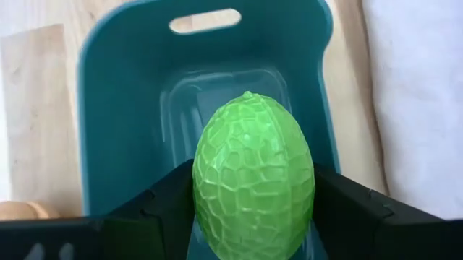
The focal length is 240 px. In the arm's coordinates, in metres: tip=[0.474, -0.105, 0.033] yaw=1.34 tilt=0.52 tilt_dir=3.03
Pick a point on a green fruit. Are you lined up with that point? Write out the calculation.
Green fruit: at (255, 180)
Where the gripper would land: (255, 173)
Offset right in the picture: about -0.001 m
Offset up in the picture: about -0.002 m
Picture right, in the arm's axes = (cos(yaw), sin(yaw)) = (cos(1.34), sin(1.34)) = (0.229, 0.973)
Picture up, in the arm's axes = (-sin(yaw), cos(yaw)) = (-0.973, 0.229)
Move = offset right * picture right + offset up * picture up = -0.001 * (0.229, 0.973) + (-0.002) * (-0.973, 0.229) = (0.002, -0.001) m
Target = tip + move = (0.474, -0.105) + (0.002, -0.001) = (0.476, -0.106) m
Length of the move = sqrt(0.002^2 + (-0.001)^2) = 0.002 m
Lined up (within 0.02 m)? 0.002 < 0.02, so yes
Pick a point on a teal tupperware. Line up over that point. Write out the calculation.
Teal tupperware: at (161, 75)
Where the gripper would land: (255, 173)
Offset right in the picture: about -0.052 m
Offset up in the picture: about 0.057 m
Picture right, in the arm's axes = (cos(yaw), sin(yaw)) = (cos(1.34), sin(1.34)) = (0.229, 0.973)
Picture up, in the arm's axes = (-sin(yaw), cos(yaw)) = (-0.973, 0.229)
Move = offset right * picture right + offset up * picture up = -0.052 * (0.229, 0.973) + 0.057 * (-0.973, 0.229) = (-0.067, -0.038) m
Target = tip + move = (0.474, -0.105) + (-0.067, -0.038) = (0.407, -0.143) m
Length of the move = sqrt((-0.067)^2 + (-0.038)^2) = 0.077 m
Lined up to begin with (within 0.02 m)? 0.077 >= 0.02, so no
